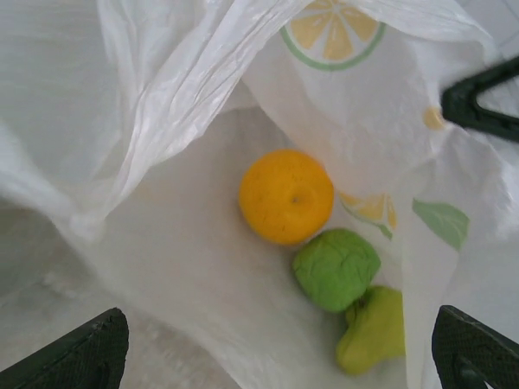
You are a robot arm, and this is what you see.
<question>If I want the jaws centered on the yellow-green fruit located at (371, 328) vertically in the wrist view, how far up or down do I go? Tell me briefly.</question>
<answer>Approximately 6 inches down.</answer>
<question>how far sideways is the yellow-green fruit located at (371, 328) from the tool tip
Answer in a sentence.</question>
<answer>It comes to 3 inches to the right.</answer>
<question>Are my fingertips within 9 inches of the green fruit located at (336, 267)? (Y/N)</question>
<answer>Y</answer>
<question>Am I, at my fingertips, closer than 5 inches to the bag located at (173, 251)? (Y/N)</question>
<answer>N</answer>
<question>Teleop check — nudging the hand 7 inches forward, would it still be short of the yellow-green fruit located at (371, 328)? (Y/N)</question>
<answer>N</answer>
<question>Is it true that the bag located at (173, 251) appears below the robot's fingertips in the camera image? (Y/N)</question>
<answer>N.</answer>
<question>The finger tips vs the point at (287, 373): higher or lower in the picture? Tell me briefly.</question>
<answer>The finger tips are higher in the picture.</answer>
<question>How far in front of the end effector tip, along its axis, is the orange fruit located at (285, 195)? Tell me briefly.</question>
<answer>Approx. 7 inches.</answer>
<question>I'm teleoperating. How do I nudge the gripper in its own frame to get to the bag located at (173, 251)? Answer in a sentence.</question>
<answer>You'd move 3 inches to the left, 3 inches down and 6 inches forward.</answer>
